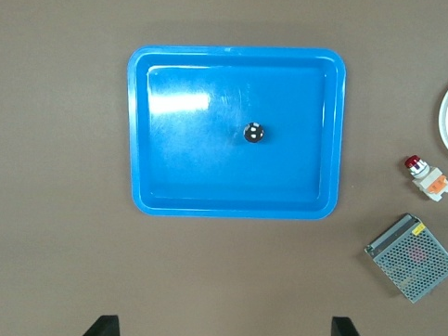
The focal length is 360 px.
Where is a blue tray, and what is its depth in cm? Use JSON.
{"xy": [227, 55], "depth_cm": 54.2}
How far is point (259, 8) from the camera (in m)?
0.553
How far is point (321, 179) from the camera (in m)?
0.595
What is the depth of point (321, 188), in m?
0.596
